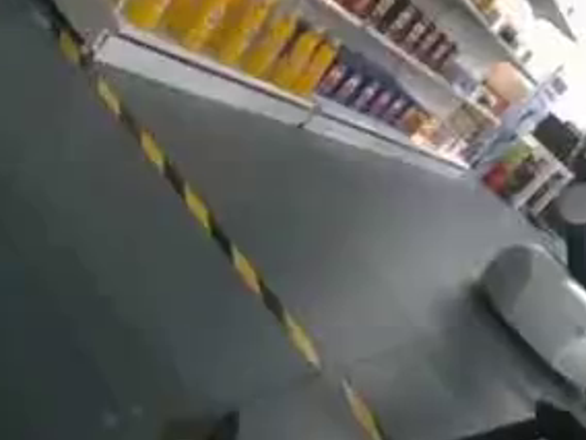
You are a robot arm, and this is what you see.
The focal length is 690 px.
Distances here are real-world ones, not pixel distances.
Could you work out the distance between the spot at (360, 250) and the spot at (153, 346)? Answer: It comes to 115.1 cm.
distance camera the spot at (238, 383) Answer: The spot at (238, 383) sits about 114.0 cm away.
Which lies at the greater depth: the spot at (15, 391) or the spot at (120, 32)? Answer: The spot at (120, 32) is the farther one.
